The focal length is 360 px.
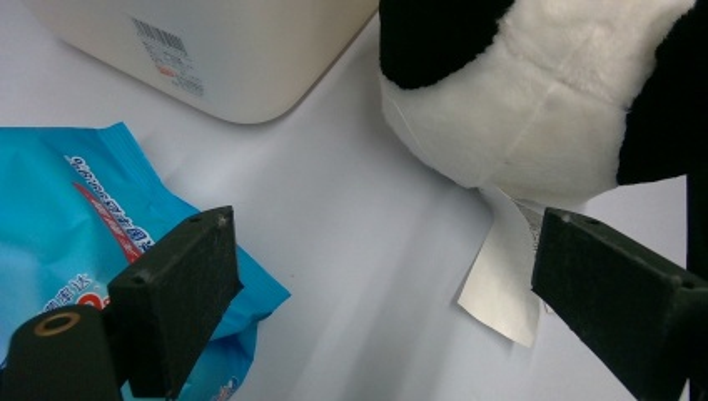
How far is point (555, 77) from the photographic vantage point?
120mm

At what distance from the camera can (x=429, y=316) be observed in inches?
6.37

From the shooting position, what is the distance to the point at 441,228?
0.182 m

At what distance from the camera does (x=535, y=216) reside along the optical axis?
0.178 metres

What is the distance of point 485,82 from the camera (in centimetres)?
12.8

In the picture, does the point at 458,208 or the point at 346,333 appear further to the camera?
the point at 458,208

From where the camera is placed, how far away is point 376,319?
0.522 feet

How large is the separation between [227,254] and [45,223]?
0.060 m

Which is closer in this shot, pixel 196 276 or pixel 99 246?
pixel 196 276

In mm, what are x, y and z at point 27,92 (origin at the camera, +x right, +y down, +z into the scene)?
(-180, -59, 199)

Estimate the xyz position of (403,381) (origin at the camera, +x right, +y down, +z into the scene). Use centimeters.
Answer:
(2.1, 7.5, 14.9)

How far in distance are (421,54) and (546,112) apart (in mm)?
48

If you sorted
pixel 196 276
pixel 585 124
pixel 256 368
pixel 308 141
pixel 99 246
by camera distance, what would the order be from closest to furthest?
pixel 196 276 < pixel 99 246 < pixel 585 124 < pixel 256 368 < pixel 308 141

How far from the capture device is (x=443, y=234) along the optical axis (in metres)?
0.180

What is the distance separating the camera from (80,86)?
0.204m

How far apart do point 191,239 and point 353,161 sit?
0.130 metres

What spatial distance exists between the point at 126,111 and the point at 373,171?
141 mm

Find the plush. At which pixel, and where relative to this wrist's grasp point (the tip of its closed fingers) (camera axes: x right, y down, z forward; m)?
[541, 101], offset (0.055, -0.041, 0.011)
